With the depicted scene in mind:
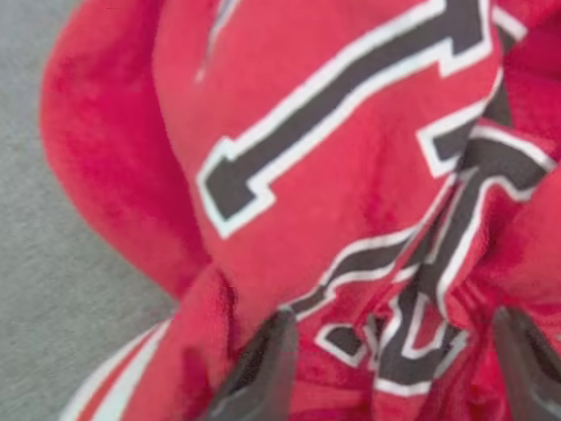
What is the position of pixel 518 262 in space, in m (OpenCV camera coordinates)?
(0.048, 0.010, 0.093)

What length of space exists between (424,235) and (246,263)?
0.037 metres

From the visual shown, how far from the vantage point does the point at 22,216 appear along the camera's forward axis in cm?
17.1

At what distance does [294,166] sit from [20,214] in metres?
0.113

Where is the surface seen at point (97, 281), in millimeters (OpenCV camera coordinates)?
(-52, 21, 160)

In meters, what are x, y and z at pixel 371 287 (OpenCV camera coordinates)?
(0.019, 0.016, 0.103)

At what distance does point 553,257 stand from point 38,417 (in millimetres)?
144

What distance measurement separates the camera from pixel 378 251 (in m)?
0.098

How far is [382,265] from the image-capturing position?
0.326 feet

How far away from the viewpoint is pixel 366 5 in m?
0.090

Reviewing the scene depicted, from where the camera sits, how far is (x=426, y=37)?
3.49 inches

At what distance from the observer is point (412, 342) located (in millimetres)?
105

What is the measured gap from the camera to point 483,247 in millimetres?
97

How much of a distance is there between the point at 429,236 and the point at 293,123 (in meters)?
0.037

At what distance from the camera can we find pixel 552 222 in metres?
0.085

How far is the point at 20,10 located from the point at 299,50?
0.480ft

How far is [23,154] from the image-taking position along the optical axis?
0.585 ft

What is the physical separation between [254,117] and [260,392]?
47mm
